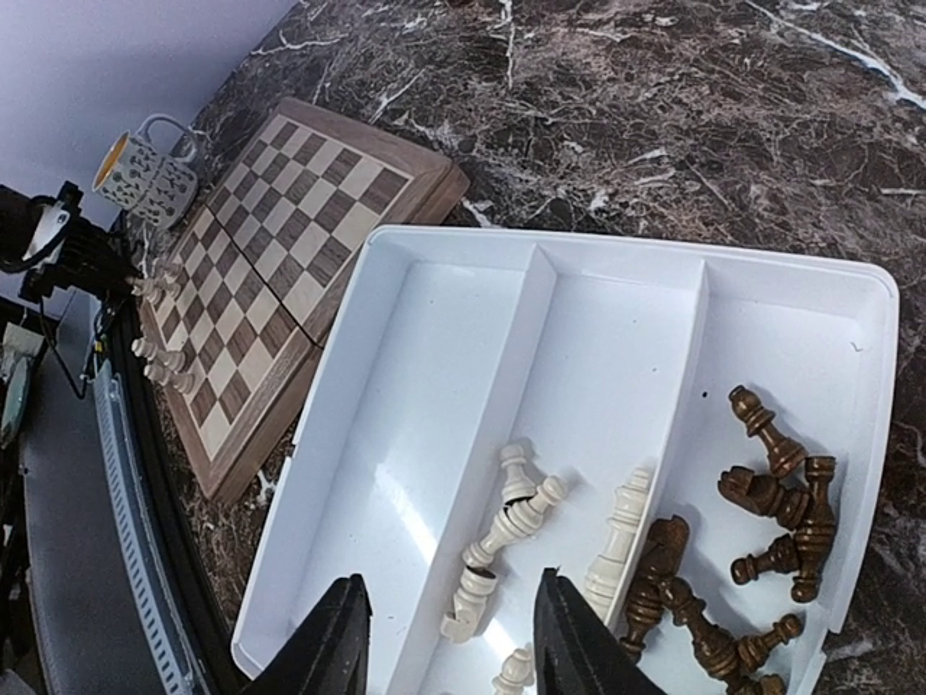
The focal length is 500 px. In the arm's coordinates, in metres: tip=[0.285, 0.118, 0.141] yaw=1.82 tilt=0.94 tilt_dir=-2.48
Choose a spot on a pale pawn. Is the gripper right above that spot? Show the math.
Pale pawn: at (605, 571)
Where the gripper would land: (586, 566)
Offset right in the picture ≈ 0.009 m
Offset up in the picture ≈ -0.002 m
Picture right, in the arm's axes = (cos(yaw), sin(yaw)) = (cos(1.82), sin(1.82)) = (-0.247, 0.969)
Picture up, in the arm's axes = (-sin(yaw), cos(yaw)) = (-0.969, -0.247)
Move = offset right * picture right + offset up * picture up = 0.009 * (-0.247, 0.969) + (-0.002) * (-0.969, -0.247) = (0.000, 0.009) m
Target = tip + move = (0.285, 0.118) + (0.000, 0.009) = (0.285, 0.127) m
Distance to move = sqrt(0.000^2 + 0.009^2) = 0.009 m
Lined up (within 0.02 m)? 0.009 < 0.02, so yes
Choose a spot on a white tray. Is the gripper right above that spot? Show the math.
White tray: at (602, 348)
Where the gripper would land: (586, 566)
Offset right in the picture ≈ 0.013 m
Offset up in the picture ≈ 0.100 m
Picture right, in the arm's axes = (cos(yaw), sin(yaw)) = (cos(1.82), sin(1.82)) = (-0.247, 0.969)
Picture up, in the arm's axes = (-sin(yaw), cos(yaw)) = (-0.969, -0.247)
Move = offset right * picture right + offset up * picture up = 0.013 * (-0.247, 0.969) + 0.100 * (-0.969, -0.247) = (-0.100, -0.012) m
Target = tip + move = (0.285, 0.118) + (-0.100, -0.012) = (0.185, 0.106) m
Distance to move = sqrt((-0.100)^2 + (-0.012)^2) = 0.101 m
Lined up (within 0.02 m)? 0.101 >= 0.02, so no
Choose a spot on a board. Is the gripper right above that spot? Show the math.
Board: at (271, 245)
Where the gripper would land: (586, 566)
Offset right in the picture ≈ -0.218 m
Offset up in the picture ≈ 0.225 m
Picture right, in the arm's axes = (cos(yaw), sin(yaw)) = (cos(1.82), sin(1.82)) = (-0.247, 0.969)
Picture up, in the arm's axes = (-sin(yaw), cos(yaw)) = (-0.969, -0.247)
Move = offset right * picture right + offset up * picture up = -0.218 * (-0.247, 0.969) + 0.225 * (-0.969, -0.247) = (-0.164, -0.267) m
Target = tip + move = (0.285, 0.118) + (-0.164, -0.267) = (0.121, -0.149) m
Distance to move = sqrt((-0.164)^2 + (-0.267)^2) = 0.313 m
Lined up (within 0.02 m)? 0.313 >= 0.02, so no
